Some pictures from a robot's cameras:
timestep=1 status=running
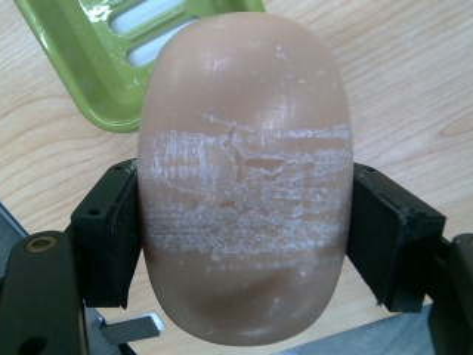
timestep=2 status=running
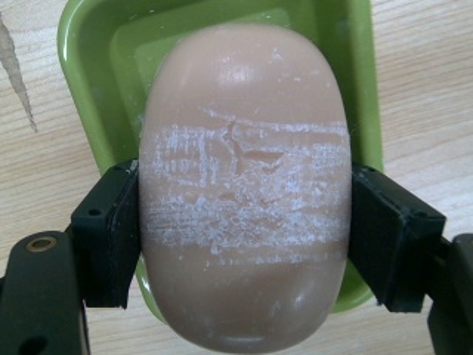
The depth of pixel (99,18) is 0.101 m.
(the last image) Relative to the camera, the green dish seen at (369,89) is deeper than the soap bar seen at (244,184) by 0.031 m.
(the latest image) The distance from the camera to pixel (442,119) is 0.141 m.
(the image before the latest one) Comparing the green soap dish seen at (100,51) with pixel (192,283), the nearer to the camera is pixel (192,283).
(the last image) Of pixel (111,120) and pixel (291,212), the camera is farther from pixel (111,120).
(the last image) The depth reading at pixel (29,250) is 0.061 m.
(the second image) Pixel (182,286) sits 0.075 m from the camera.
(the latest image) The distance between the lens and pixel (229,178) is 0.070 m.
